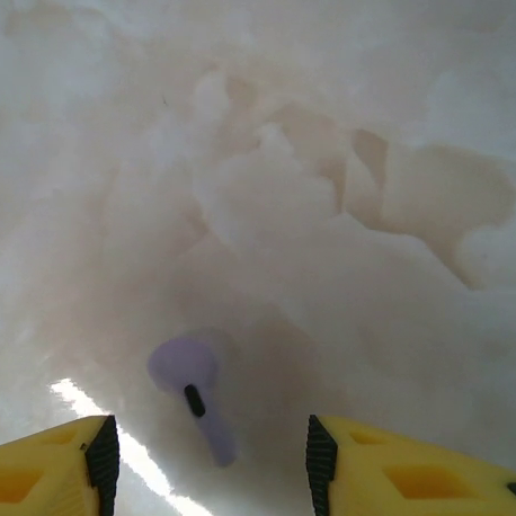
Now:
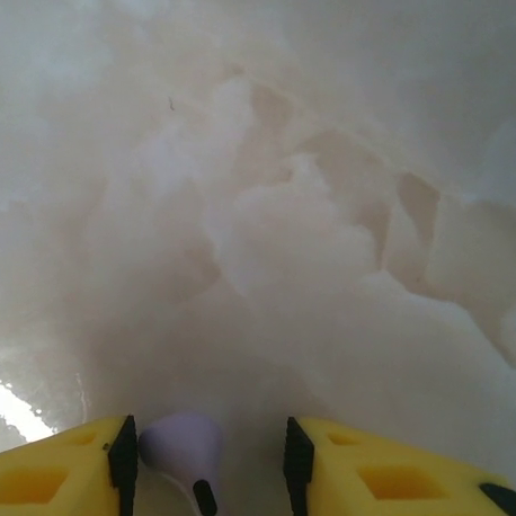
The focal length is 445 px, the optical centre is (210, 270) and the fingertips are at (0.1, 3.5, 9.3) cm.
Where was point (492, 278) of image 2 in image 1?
[444, 210]
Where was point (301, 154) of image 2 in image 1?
[268, 125]
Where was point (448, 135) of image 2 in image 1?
[393, 92]
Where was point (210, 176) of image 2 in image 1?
[197, 152]
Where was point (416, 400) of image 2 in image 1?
[384, 323]
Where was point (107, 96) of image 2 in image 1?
[116, 101]
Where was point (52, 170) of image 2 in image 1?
[80, 163]
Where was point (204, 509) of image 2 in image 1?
[196, 411]
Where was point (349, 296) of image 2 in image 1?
[317, 237]
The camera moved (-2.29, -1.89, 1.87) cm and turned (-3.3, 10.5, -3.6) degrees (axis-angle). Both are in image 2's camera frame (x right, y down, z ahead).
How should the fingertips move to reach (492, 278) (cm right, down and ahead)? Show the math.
Match in image 1: (444, 210)
Lens distortion: small
Without the rotation = (444, 210) rotated by (3.3, -10.5, 3.6) degrees = (353, 201)
Shift in x = 353 - 492 = -139 px
Pixels from centre = 353 - 210 = 143 px
Depth = (focal length * move right - pixels from centre * move ahead) / shift = (445 * (-2.29) - 143 * 1.87) / (-139) = (-1019.05 - 267.41) / (-139) = -1286.46 / (-139) = 9.3 cm
Right of the camera = (x - centre x) * depth / focal length = (492 - 210) * 9.3 / 445 = 5.9 cm
Down from the camera = (y - centre y) * depth / focal length = (278 - 270) * 9.3 / 445 = 0.2 cm
From the fingertips = (right, down, depth) - fingertips = (5.9, 0.2, 9.3) - (0.1, 3.5, 9.3) = (5.8, -3.3, 0.0) cm
Between the fingers? no
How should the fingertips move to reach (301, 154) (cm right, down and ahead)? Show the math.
Match in image 1: (268, 125)
Lens distortion: small
Without the rotation = (268, 125) rotated by (3.3, -10.5, 3.6) degrees = (196, 99)
Shift in x = 196 - 301 = -105 px
Pixels from centre = 196 - 210 = -14 px
Depth = (focal length * move right - pixels from centre * move ahead) / shift = (445 * (-2.29) - (-14) * 1.87) / (-105) = (-1019.05 - (-26.18)) / (-105) = -992.87 / (-105) = 9.5 cm
Right of the camera = (x - centre x) * depth / focal length = (301 - 210) * 9.5 / 445 = 1.9 cm
Down from the camera = (y - centre y) * depth / focal length = (154 - 270) * 9.5 / 445 = -2.5 cm
From the fingertips = (right, down, depth) - fingertips = (1.9, -2.5, 9.5) - (0.1, 3.5, 9.3) = (1.8, -6.0, 0.2) cm
Between the fingers? no
